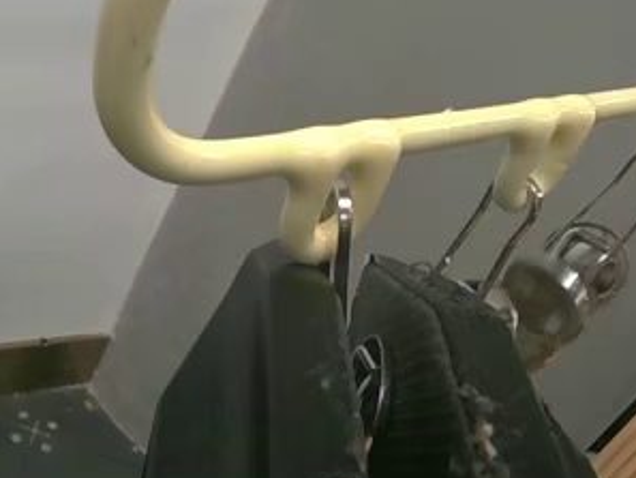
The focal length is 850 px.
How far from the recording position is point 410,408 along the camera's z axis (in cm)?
7.4

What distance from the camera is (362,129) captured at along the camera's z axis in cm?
8.8

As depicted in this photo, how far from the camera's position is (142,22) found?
2.54 inches

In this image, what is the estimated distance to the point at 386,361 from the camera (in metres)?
0.081

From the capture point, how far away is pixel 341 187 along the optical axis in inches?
3.48

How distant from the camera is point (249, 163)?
0.083m

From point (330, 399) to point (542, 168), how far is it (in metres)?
0.061

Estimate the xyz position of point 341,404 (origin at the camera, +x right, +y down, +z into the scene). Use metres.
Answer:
(0.002, 0.013, 0.065)

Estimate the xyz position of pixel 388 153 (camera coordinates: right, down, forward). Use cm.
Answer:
(0.7, -0.9, 8.9)

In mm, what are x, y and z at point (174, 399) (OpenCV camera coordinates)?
(-12, 14, 71)

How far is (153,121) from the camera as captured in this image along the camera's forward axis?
73 mm

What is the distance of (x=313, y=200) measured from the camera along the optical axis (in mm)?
85

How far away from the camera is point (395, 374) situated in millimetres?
79
